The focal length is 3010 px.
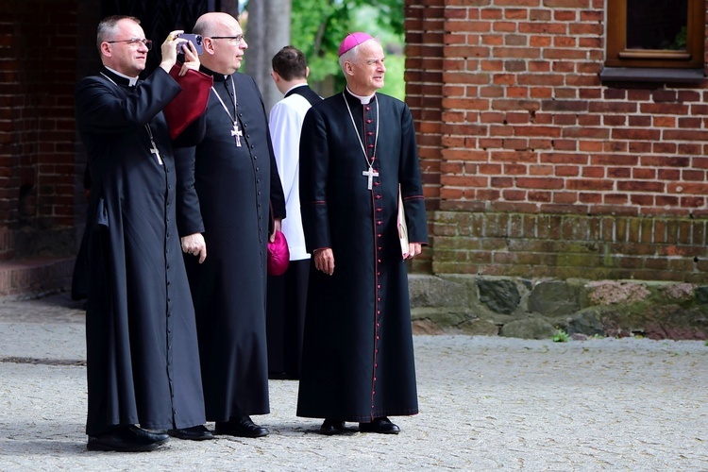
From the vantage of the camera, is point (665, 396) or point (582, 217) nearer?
point (665, 396)

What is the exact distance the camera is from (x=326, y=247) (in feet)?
45.8

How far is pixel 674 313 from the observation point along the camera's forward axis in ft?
66.7

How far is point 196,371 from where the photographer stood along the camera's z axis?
13062 mm

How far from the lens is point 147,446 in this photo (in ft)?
41.7

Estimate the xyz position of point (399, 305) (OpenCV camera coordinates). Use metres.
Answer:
(0.22, 0.33, 14.16)

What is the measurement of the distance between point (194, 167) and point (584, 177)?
714 cm

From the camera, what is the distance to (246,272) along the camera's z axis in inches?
541

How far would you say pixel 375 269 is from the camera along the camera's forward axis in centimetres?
1409

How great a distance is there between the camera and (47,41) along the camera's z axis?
2477cm

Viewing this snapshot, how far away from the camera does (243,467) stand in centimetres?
1212

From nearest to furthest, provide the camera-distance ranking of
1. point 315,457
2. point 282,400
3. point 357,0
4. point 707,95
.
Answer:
point 315,457 → point 282,400 → point 707,95 → point 357,0

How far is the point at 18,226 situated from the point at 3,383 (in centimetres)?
848

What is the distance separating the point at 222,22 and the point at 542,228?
730 centimetres

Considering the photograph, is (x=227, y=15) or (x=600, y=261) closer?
(x=227, y=15)

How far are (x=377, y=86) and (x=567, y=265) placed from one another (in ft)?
21.9

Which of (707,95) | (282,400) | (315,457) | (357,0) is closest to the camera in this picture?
(315,457)

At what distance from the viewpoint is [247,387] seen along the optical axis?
44.8 feet

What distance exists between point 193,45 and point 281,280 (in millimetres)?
4775

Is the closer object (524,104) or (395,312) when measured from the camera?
(395,312)

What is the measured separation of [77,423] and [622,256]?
6993mm

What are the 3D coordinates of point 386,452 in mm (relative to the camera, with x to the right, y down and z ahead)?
(140, 929, 12914)

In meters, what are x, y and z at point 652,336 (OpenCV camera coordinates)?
(2.02, 0.68, 20.41)
